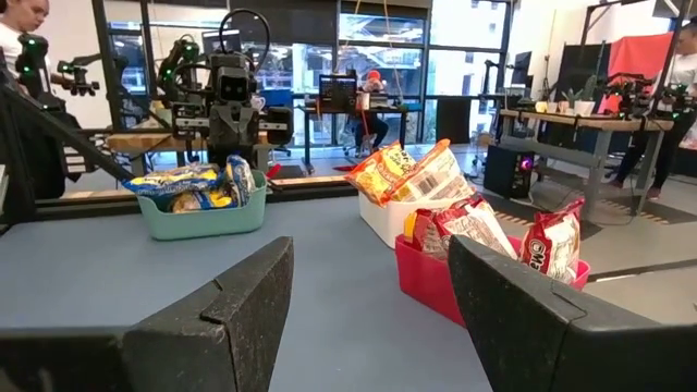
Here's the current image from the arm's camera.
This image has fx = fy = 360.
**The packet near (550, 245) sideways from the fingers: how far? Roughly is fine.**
16 centimeters to the right

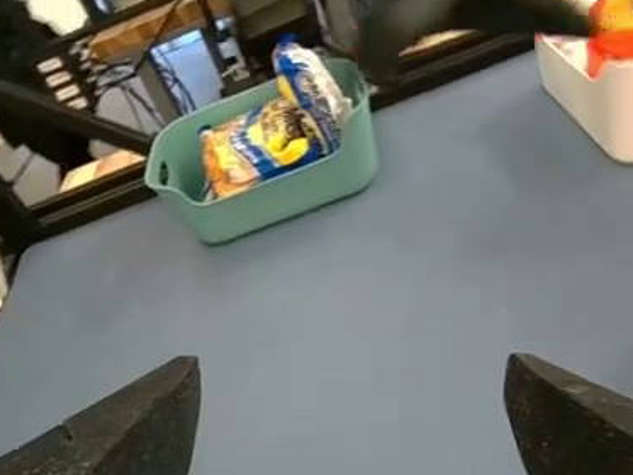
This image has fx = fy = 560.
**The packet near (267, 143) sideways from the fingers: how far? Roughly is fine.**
5 centimeters to the left

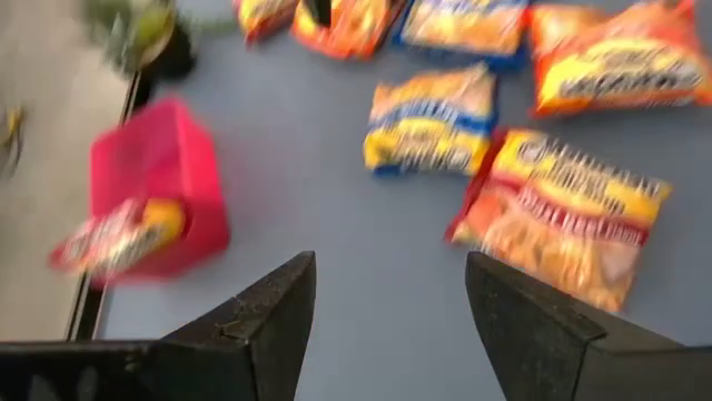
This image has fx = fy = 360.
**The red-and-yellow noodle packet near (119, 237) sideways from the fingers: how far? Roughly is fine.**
22 centimeters to the left

